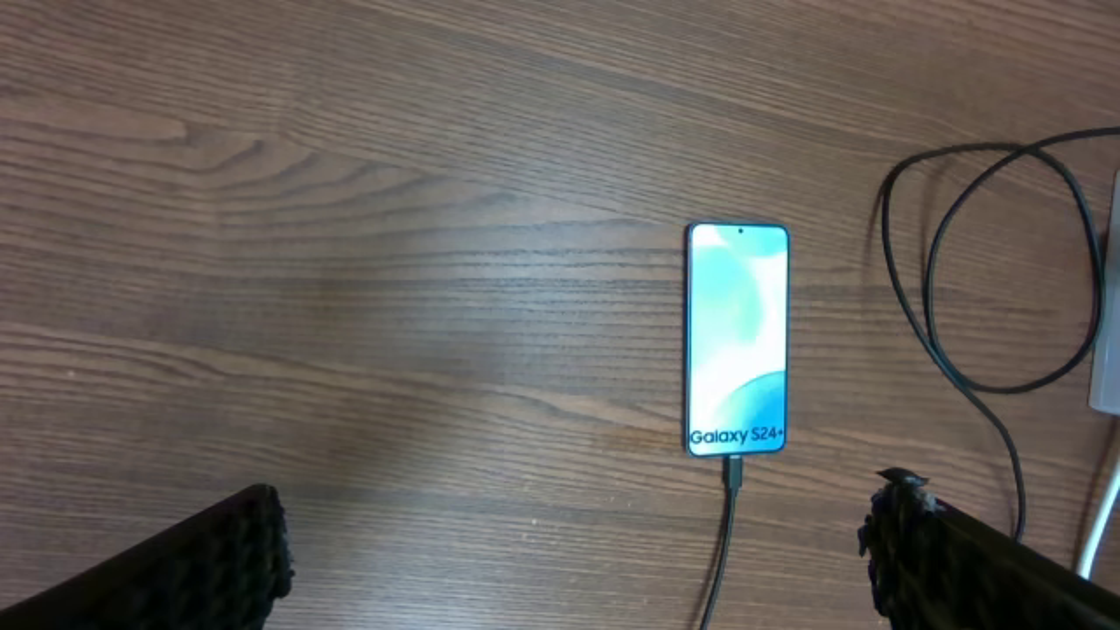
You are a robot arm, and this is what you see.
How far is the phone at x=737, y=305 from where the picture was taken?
Around 386 millimetres.
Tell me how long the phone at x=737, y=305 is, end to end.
Around 156 millimetres.
